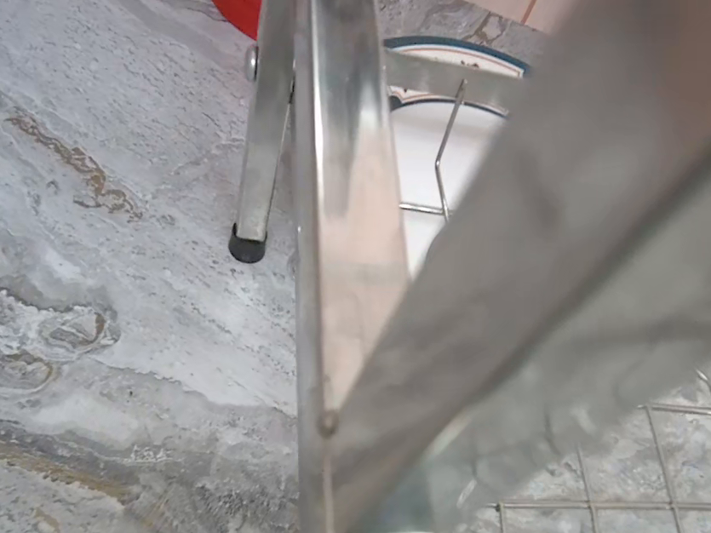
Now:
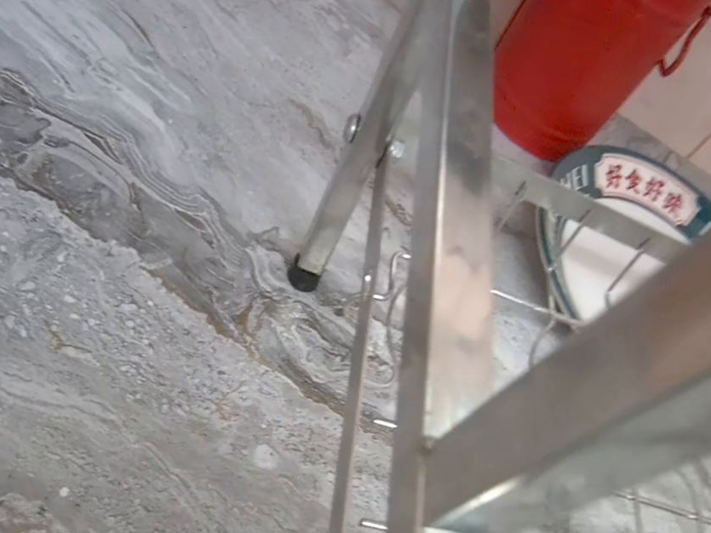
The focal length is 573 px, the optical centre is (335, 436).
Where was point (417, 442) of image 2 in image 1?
moved
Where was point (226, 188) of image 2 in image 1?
out of view
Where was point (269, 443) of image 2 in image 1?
out of view
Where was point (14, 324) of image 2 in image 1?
out of view
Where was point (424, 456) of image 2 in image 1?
moved
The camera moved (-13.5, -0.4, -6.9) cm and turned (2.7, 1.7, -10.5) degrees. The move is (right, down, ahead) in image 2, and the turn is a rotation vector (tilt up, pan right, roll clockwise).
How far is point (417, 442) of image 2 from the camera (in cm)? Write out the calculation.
Match in image 1: it moved, so can't triangulate
Depth by eye ≈ 8.9 cm
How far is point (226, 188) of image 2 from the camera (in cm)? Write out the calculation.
Match in image 1: out of view, so can't triangulate
Depth by eye ≈ 28.4 cm
